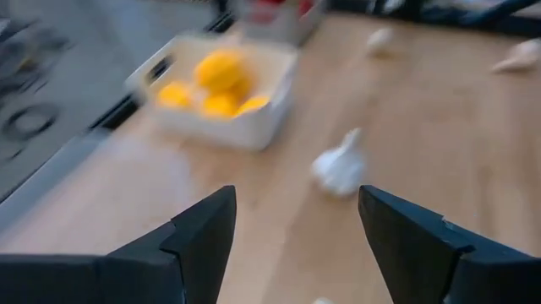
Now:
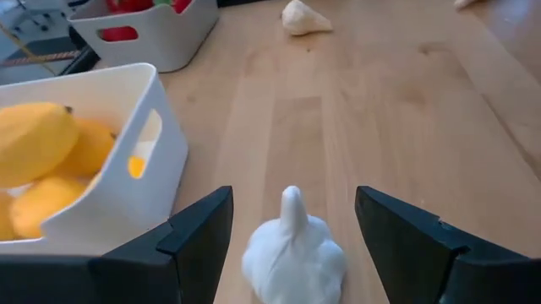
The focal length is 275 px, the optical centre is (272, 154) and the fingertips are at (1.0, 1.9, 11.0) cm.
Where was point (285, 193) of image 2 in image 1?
[350, 133]
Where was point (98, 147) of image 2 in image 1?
[245, 86]
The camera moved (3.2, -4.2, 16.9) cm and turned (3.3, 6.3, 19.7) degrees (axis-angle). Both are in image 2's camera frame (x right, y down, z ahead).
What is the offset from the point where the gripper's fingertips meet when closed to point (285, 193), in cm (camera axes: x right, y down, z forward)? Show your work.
Match in image 1: (350, 133)
Lens distortion: small
Without the rotation = (350, 133) rotated by (-3.3, -6.3, -19.7) degrees = (310, 130)
Parallax in y = 130 - 193 = -63 px
Pixels from centre = 130 - 154 = -24 px
Depth = (focal length · move down - pixels from centre · move ahead) / parallax = (275 · (-4.2) - (-24) · 16.9) / (-63) = (-1155 - (-405.6)) / (-63) = -749.4 / (-63) = 11.9 cm
Right of the camera = (x - centre x) · depth / focal length = (285 - 272) · 11.9 / 275 = 0.6 cm
Down from the camera = (y - centre y) · depth / focal length = (193 - 154) · 11.9 / 275 = 1.7 cm
Offset = (right, down, depth) - fingertips = (0.6, 1.7, 11.9) - (1.0, 1.9, 11.0) = (-0.4, -0.2, 0.9) cm
If I closed now, would that point be between the fingertips? maybe
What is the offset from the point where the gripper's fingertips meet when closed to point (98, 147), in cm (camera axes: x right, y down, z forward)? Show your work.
Match in image 1: (245, 86)
Lens distortion: small
Without the rotation = (245, 86) rotated by (-3.3, -6.3, -19.7) degrees = (196, 119)
Parallax in x = 196 - 98 = 98 px
Pixels from centre = 196 - 272 = -76 px
Depth = (focal length · move right - pixels from centre · move ahead) / parallax = (275 · 3.2 - (-76) · 16.9) / 98 = (880 - (-1284.4)) / 98 = 2164.4 / 98 = 22.1 cm
Right of the camera ≈ -14.2 cm
Down from the camera ≈ -0.6 cm
Offset = (right, down, depth) - fingertips = (-14.2, -0.6, 22.1) - (1.0, 1.9, 11.0) = (-15.2, -2.5, 11.1) cm
If I closed now, would that point be between the fingertips? no
